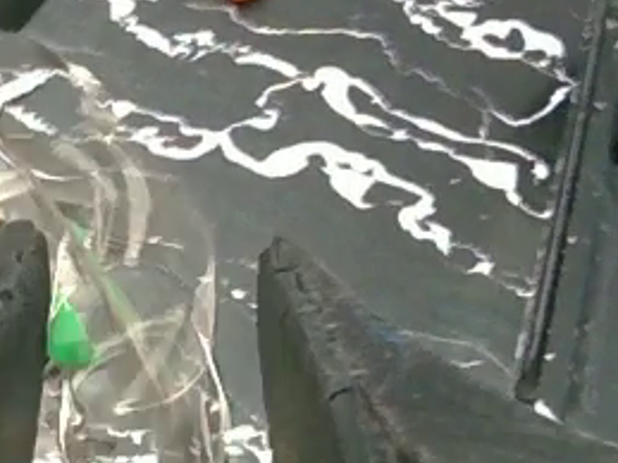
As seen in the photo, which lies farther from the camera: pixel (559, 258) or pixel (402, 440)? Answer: pixel (559, 258)
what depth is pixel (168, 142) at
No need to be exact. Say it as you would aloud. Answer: forty-one centimetres
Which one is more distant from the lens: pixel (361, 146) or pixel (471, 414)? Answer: pixel (361, 146)
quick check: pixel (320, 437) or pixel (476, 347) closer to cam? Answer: pixel (320, 437)
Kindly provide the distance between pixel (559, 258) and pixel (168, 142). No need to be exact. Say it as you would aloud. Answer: sixteen centimetres
